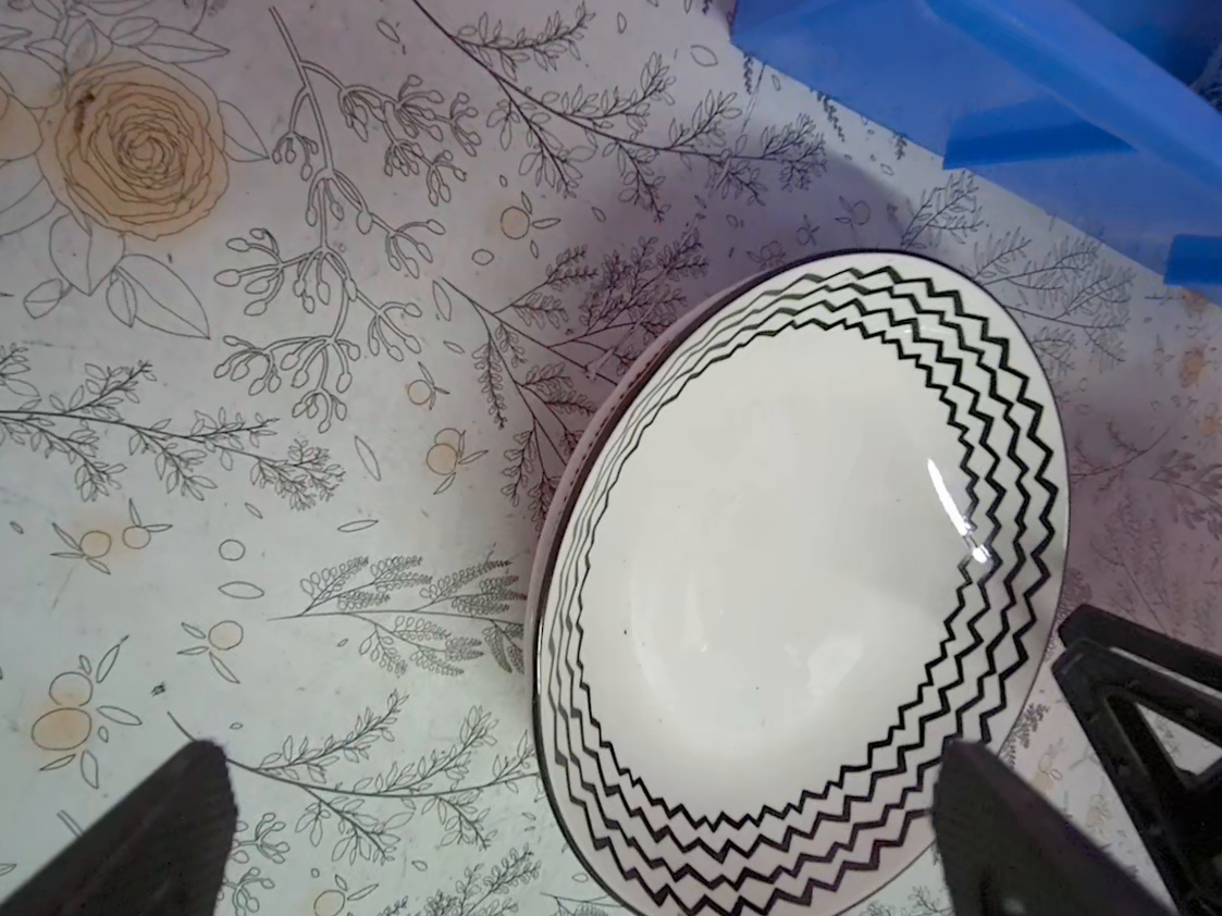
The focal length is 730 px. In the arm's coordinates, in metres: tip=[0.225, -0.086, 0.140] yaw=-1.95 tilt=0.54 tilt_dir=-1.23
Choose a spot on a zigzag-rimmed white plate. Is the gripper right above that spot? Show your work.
Zigzag-rimmed white plate: pixel (803, 547)
Where the gripper would land: (394, 495)
Gap right in the picture ≈ 0.144 m
Gap up in the picture ≈ -0.033 m
Picture right, in the arm's axes = (cos(yaw), sin(yaw)) = (cos(-1.95), sin(-1.95)) = (-0.370, -0.929)
Picture up, in the arm's axes = (-sin(yaw), cos(yaw)) = (0.929, -0.370)
Move = gap right × picture right + gap up × picture up = 0.144 × (-0.370, -0.929) + (-0.033) × (0.929, -0.370) = (-0.084, -0.122) m
New position = tip + move = (0.225, -0.086) + (-0.084, -0.122) = (0.141, -0.208) m
Length of the move = √((-0.084)² + (-0.122)²) = 0.148 m
Lined up (within 0.02 m)? 0.148 ≥ 0.02, so no
